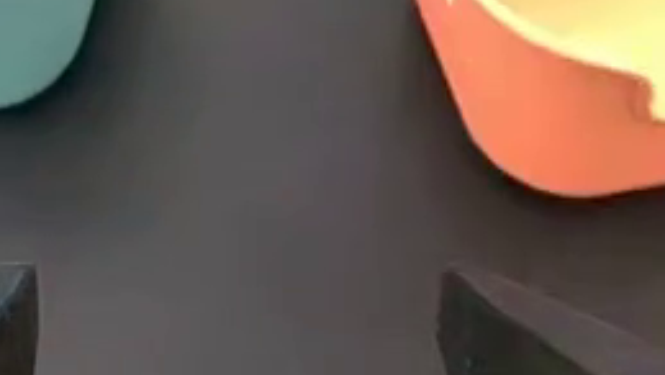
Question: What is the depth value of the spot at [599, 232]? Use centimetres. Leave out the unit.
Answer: 25.6

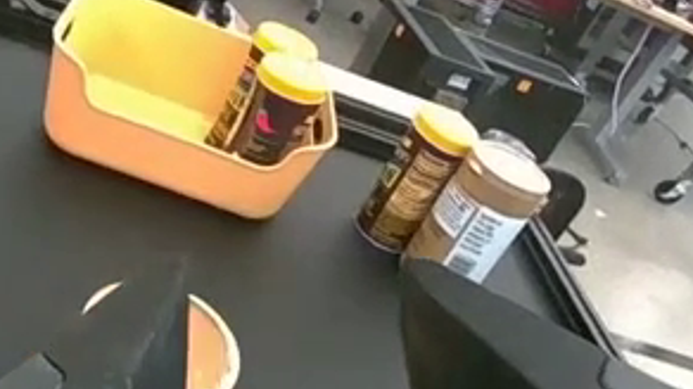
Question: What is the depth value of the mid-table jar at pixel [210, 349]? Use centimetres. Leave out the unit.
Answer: 27.0

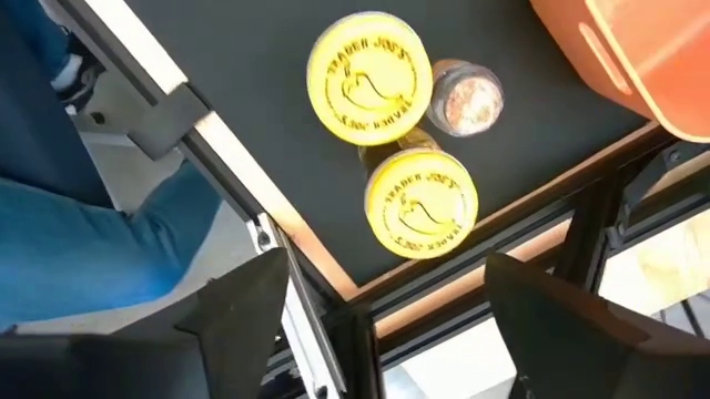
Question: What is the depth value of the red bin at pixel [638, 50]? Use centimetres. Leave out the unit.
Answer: 23.0

